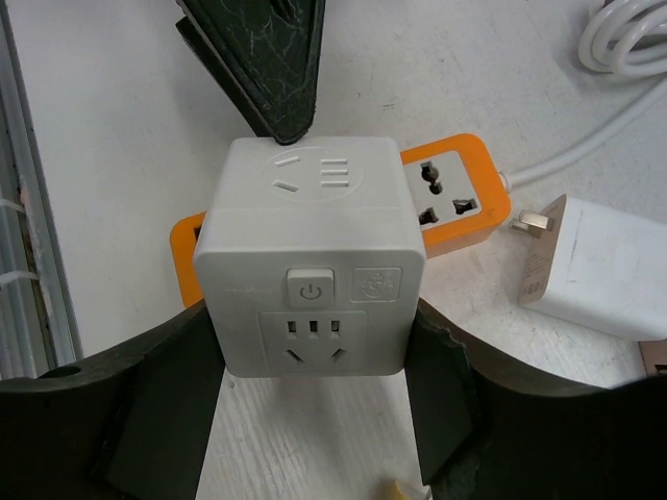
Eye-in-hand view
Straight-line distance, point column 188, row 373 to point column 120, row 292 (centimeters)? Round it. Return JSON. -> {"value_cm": 14}
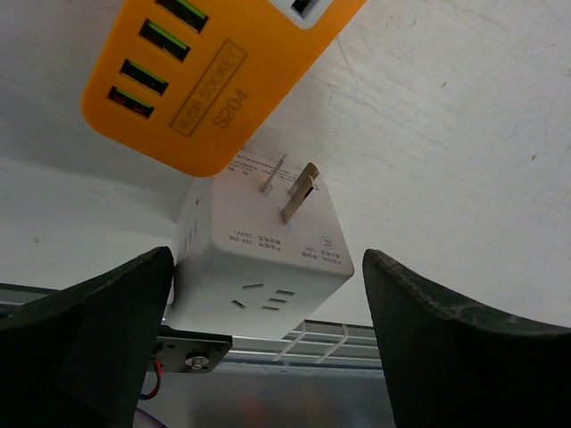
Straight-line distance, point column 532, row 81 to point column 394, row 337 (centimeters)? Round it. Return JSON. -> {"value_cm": 13}
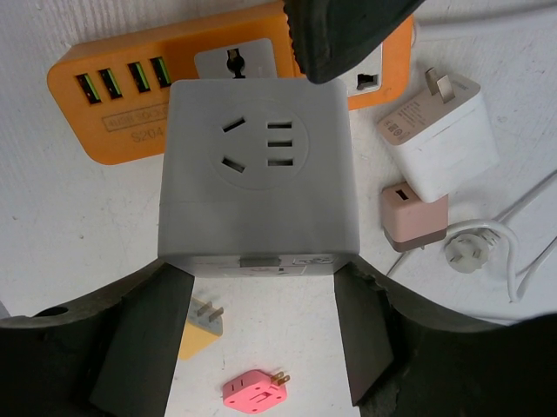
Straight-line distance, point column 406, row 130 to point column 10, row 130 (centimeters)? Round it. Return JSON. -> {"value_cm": 21}
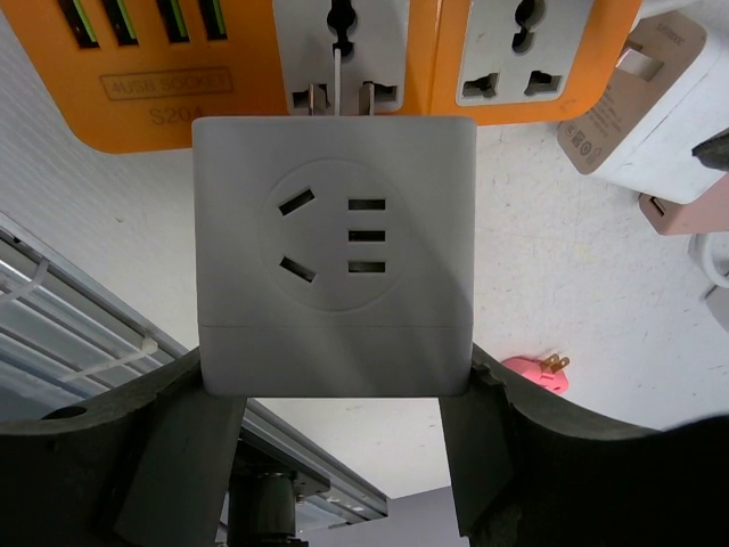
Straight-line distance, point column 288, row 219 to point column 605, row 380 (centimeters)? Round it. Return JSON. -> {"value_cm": 39}
